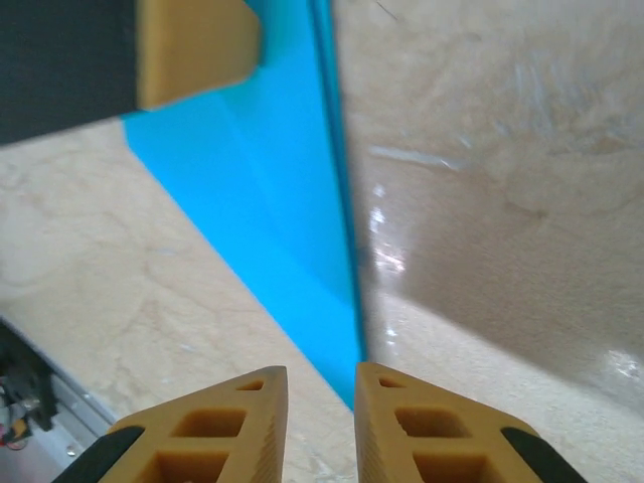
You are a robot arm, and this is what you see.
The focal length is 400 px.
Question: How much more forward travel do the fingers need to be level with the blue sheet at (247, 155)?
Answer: around 5.8 cm

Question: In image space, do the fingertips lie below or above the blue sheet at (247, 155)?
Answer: below

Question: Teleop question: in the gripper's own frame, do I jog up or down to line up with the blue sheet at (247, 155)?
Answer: up

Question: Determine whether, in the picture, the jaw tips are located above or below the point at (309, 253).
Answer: below

